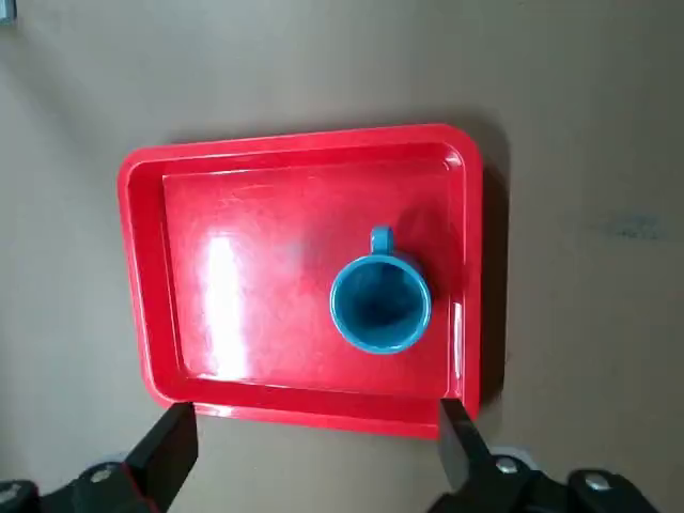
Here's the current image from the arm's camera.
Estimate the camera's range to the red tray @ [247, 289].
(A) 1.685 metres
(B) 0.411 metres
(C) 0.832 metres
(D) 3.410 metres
B
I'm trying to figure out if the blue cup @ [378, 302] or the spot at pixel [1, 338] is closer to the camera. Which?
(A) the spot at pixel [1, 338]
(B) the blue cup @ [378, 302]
B
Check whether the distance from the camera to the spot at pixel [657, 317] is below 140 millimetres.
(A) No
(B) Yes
A
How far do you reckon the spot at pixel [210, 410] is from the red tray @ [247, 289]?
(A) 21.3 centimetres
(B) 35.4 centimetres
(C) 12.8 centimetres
C
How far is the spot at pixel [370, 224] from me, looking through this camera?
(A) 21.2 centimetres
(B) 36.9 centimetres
B
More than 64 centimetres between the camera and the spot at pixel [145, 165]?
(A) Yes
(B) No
B
